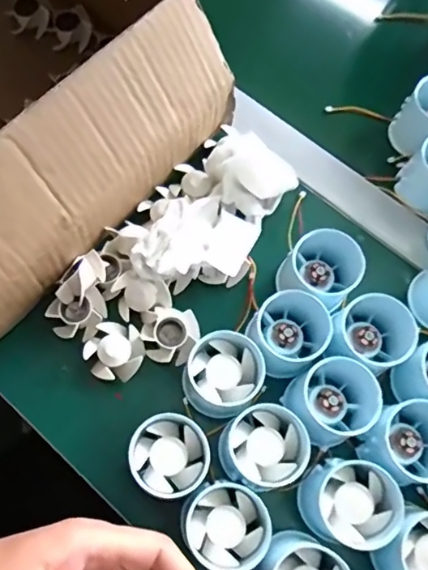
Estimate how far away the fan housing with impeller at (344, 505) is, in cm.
35.5
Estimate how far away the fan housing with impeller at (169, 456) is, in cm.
36.9
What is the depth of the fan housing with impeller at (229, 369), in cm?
38.7
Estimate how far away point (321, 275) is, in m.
0.387
